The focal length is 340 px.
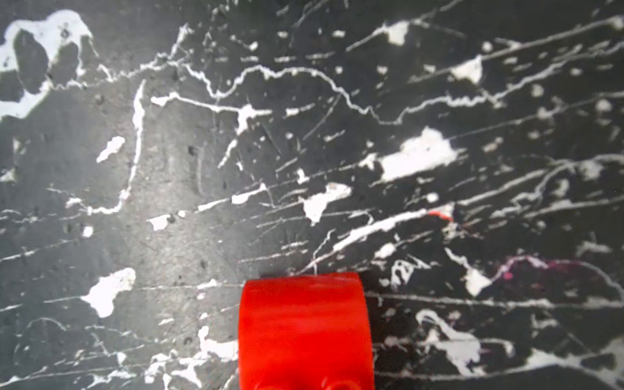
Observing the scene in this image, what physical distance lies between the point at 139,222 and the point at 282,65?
6.1cm

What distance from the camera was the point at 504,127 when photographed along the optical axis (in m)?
0.093

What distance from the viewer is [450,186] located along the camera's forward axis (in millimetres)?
94

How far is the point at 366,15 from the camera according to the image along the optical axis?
99 millimetres

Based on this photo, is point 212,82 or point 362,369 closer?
point 362,369

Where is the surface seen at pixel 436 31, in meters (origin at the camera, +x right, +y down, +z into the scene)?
(0.033, -0.040, 0.096)

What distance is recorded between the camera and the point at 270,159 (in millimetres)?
101

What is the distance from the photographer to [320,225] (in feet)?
0.322

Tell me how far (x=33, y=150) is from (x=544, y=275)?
0.511 ft

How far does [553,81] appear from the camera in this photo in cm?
9.2

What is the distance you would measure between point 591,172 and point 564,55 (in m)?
0.029

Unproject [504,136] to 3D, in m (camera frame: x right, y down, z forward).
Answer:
(0.052, -0.014, 0.093)

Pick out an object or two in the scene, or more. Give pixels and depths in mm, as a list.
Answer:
- red brick (307, 376): 71 mm

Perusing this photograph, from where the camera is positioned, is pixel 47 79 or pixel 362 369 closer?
pixel 362 369

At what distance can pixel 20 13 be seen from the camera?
0.365 feet

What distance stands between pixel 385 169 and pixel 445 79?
0.027m

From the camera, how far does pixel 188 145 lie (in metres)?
0.104

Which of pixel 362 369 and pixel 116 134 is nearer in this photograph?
pixel 362 369
